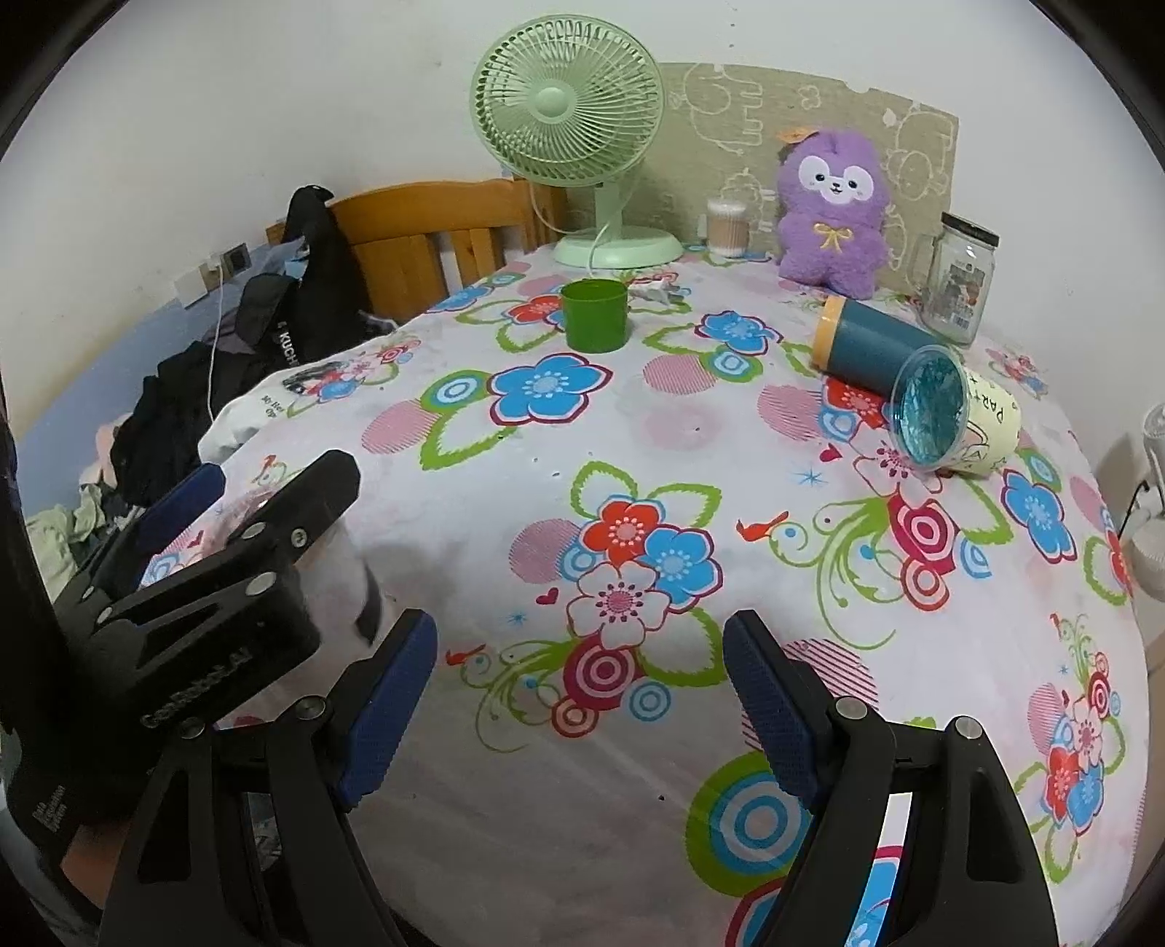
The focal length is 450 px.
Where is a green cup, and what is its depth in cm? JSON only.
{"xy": [592, 304], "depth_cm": 30.7}
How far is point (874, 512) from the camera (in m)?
0.20
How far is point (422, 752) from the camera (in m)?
0.14
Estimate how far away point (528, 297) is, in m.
0.44
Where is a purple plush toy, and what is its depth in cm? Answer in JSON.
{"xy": [831, 186], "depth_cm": 35.5}
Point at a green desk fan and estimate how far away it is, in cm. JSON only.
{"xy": [547, 126], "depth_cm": 34.4}
